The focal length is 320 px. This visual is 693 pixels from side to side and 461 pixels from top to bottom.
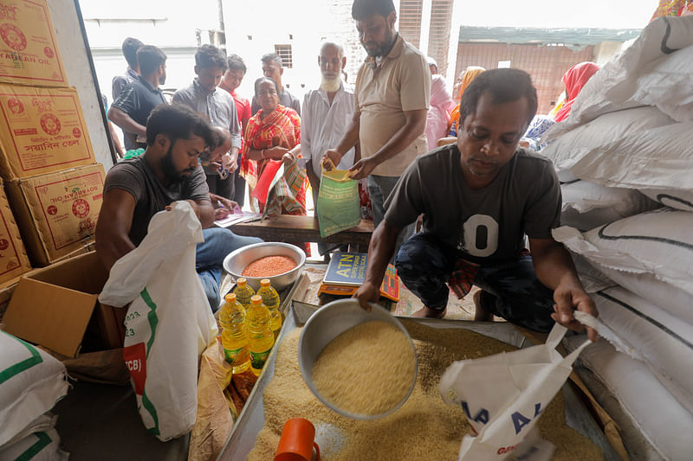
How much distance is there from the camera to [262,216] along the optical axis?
225cm

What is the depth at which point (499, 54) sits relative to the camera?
6555 mm

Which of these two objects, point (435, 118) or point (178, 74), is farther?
point (178, 74)

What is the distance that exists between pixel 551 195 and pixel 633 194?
0.24m

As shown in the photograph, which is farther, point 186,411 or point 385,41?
point 385,41

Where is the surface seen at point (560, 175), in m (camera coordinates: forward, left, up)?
(1.29, -0.86, 0.22)

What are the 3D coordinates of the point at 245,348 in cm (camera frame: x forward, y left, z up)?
(118, 37, -43)

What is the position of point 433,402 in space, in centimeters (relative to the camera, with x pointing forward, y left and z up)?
(94, -25, -50)

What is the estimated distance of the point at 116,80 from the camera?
257 cm

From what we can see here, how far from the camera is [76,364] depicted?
3.57 ft

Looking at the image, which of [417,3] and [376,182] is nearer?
[376,182]

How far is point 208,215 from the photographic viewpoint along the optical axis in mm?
1609

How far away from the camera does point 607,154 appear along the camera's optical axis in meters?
0.96

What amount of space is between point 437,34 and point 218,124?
474 centimetres

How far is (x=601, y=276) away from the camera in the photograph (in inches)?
41.1

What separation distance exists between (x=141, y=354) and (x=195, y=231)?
37 cm

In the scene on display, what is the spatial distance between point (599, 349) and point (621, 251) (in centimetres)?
30

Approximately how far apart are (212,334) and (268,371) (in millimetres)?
260

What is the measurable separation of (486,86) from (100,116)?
86.8 inches

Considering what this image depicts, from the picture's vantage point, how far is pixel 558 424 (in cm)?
87

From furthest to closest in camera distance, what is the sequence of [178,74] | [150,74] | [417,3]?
[178,74] → [417,3] → [150,74]

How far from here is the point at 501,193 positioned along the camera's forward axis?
1129mm

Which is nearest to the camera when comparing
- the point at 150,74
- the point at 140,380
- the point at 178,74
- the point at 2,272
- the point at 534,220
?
the point at 140,380
